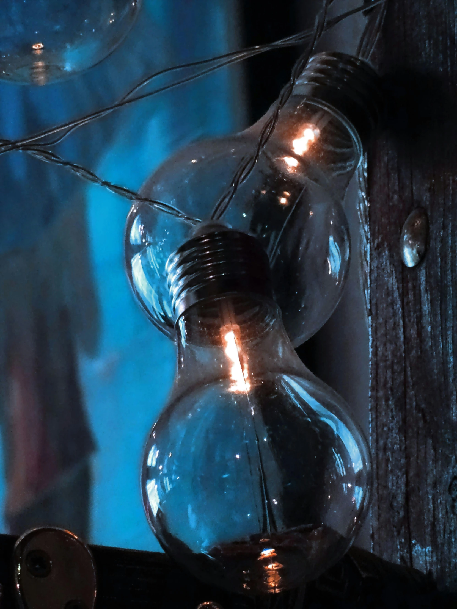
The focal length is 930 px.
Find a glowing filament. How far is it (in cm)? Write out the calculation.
Pixel: (235, 362)
Edge pixels: (226, 326), (243, 391)
Apparent span = sqrt((243 - 226)**2 + (391 - 326)**2) = 67 px
Physical span ~ 1.8 cm
Depth = focal length * physical span / apparent span = 930 * 1.8 / 67 = 25.0 cm
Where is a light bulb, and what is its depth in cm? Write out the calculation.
Pixel: (248, 435)
Edge pixels: (211, 234), (275, 590)
Apparent span = sqrt((275 - 211)**2 + (590 - 234)**2) = 362 px
Physical span ~ 9.1 cm
Depth = focal length * physical span / apparent span = 930 * 9.1 / 362 = 23.4 cm
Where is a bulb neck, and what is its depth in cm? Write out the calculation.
Pixel: (217, 268)
Edge pixels: (168, 279), (267, 259)
Apparent span = sqrt((267 - 168)**2 + (279 - 259)**2) = 101 px
Physical span ~ 2.7 cm
Depth = focal length * physical span / apparent span = 930 * 2.7 / 101 = 24.9 cm
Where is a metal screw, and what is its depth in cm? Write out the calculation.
Pixel: (414, 237)
Edge pixels: (409, 266), (419, 207)
Apparent span = sqrt((419 - 409)**2 + (266 - 207)**2) = 60 px
Physical span ~ 1.9 cm
Depth = focal length * physical span / apparent span = 930 * 1.9 / 60 = 29.4 cm
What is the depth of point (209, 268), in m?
0.242
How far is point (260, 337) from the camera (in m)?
0.258
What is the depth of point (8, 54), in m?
0.264
